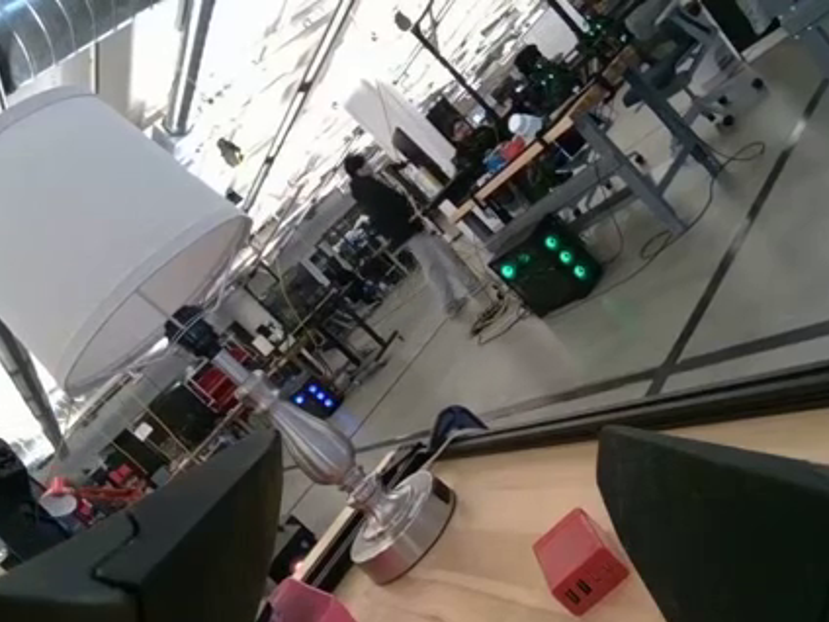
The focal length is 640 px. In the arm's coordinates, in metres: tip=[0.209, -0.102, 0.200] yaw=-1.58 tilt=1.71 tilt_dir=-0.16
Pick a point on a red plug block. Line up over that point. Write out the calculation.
Red plug block: pixel (583, 570)
Where the gripper would land: below the picture
Offset right in the picture ≈ -0.038 m
Offset up in the picture ≈ 0.262 m
Picture right, in the arm's axes = (cos(yaw), sin(yaw)) = (cos(-1.58), sin(-1.58)) = (-0.009, -1.000)
Picture up, in the arm's axes = (-sin(yaw), cos(yaw)) = (1.000, -0.009)
Move = offset right × picture right + offset up × picture up = -0.038 × (-0.009, -1.000) + 0.262 × (1.000, -0.009) = (0.262, 0.036) m
Target = tip + move = (0.209, -0.102) + (0.262, 0.036) = (0.471, -0.066) m
Length of the move = √(0.262² + 0.036²) = 0.264 m
Already lined up (within 0.02 m)? 0.264 ≥ 0.02, so no
